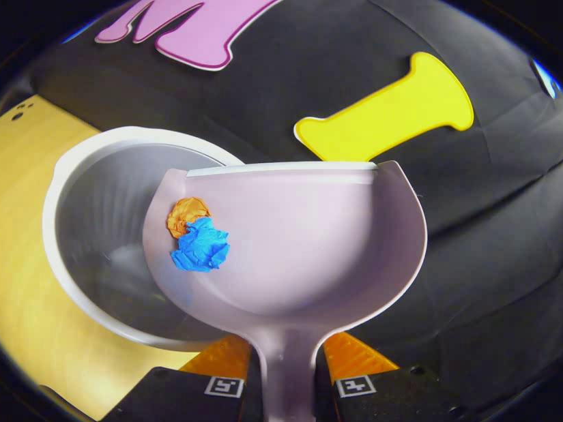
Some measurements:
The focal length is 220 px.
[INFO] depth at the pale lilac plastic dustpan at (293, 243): 15.9 cm
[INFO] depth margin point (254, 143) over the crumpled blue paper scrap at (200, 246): 19.6 cm
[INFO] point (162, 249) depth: 14.1 cm
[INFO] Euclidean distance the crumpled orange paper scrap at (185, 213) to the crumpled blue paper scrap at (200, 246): 3.4 cm
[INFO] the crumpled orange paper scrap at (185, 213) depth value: 16.4 cm
